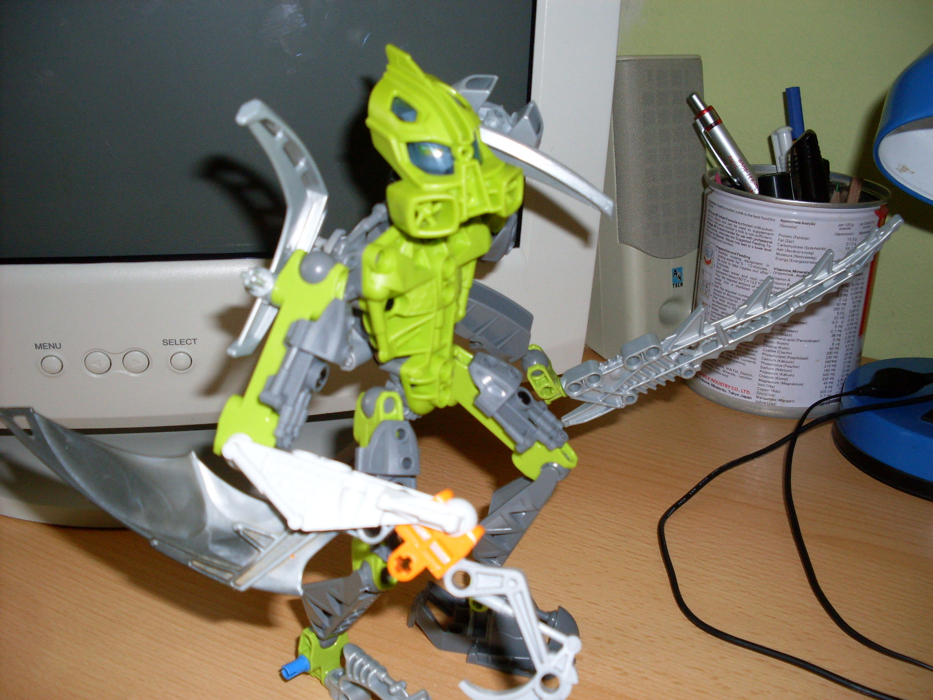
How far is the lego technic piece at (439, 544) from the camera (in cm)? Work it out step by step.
Opposite edges: (390, 576), (471, 504)
Actual span ≈ 2.9 cm
Apparent span = √((471 − 390)² + (576 − 504)²) = 108 px
Focal length ≈ 1020 px
Depth = focal length × actual span ÷ apparent span = 1020 × 2.9 ÷ 108 = 27.4 cm
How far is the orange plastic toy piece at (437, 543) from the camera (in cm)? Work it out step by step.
Opposite edges: (389, 573), (472, 505)
Actual span ≈ 2.9 cm
Apparent span = √((472 − 389)² + (573 − 505)²) = 107 px
Depth = focal length × actual span ÷ apparent span = 1020 × 2.9 ÷ 107 = 27.6 cm
